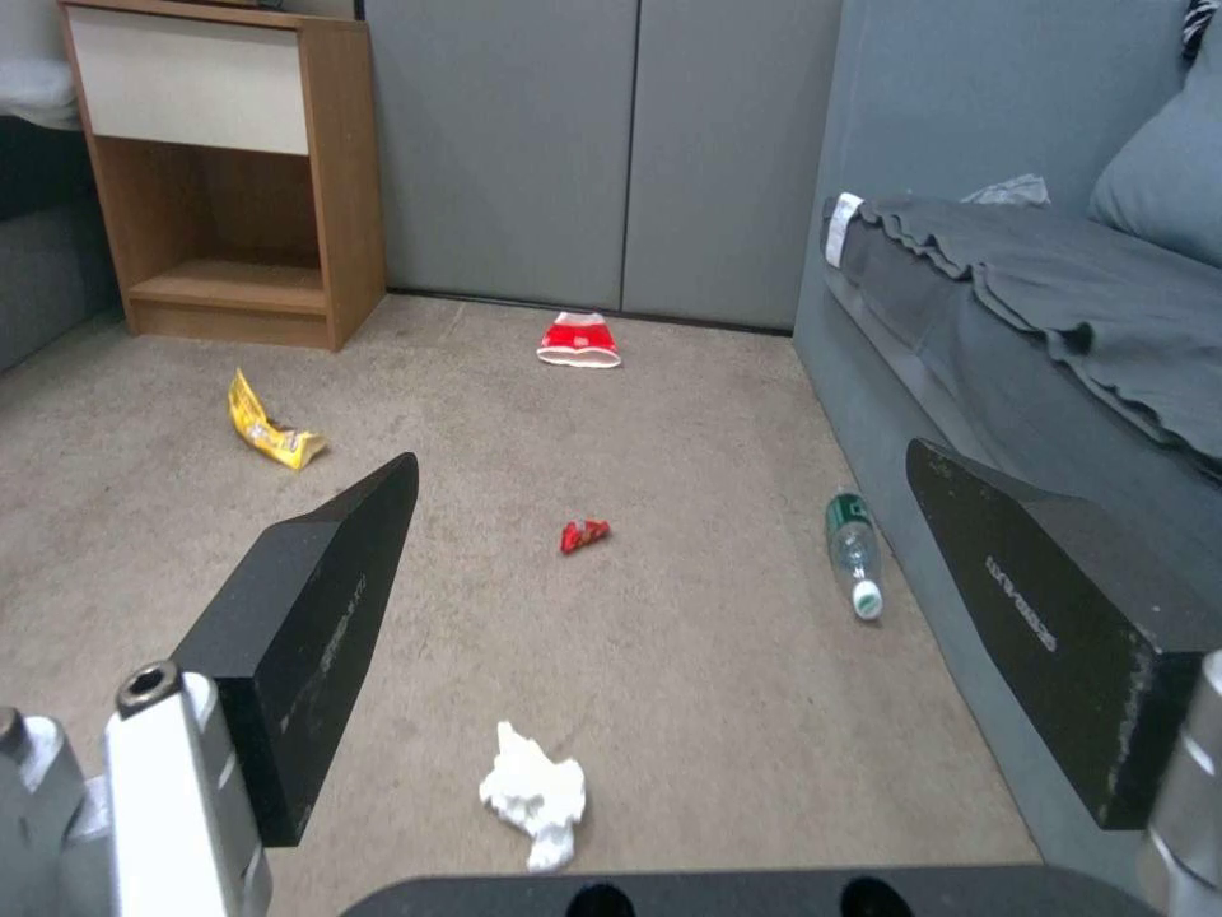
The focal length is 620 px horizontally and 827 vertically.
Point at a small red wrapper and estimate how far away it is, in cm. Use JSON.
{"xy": [579, 533], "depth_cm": 76.6}
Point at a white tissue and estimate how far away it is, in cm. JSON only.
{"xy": [536, 794], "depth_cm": 48.1}
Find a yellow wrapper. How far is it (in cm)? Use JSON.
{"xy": [290, 447], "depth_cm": 84.9}
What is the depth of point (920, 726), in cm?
59.6
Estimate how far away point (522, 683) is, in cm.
59.5
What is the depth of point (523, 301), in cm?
138.0
